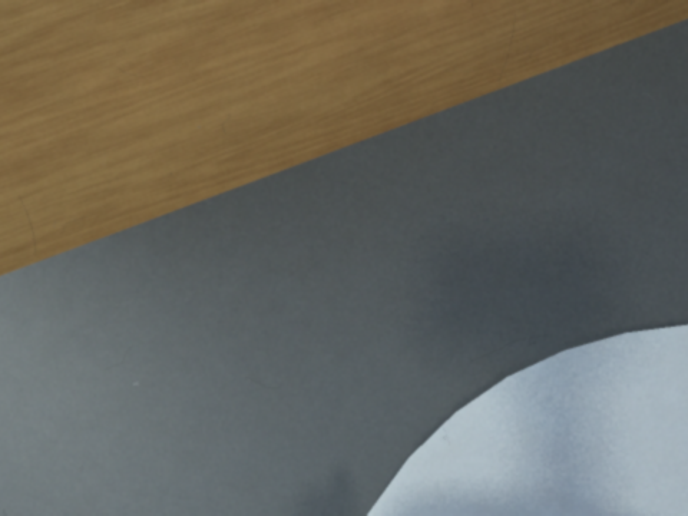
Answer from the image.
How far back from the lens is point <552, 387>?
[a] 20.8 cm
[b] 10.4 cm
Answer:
a
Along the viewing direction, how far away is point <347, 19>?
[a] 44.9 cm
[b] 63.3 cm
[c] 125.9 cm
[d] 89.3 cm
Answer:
a
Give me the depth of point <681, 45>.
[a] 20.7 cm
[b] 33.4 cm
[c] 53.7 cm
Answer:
b
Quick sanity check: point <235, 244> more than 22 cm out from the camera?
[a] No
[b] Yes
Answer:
b
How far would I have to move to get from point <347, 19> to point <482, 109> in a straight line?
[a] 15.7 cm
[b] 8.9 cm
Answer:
a
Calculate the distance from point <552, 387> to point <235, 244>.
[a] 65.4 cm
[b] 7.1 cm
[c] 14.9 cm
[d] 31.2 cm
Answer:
c
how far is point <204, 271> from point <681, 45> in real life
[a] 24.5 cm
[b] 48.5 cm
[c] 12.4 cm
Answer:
a
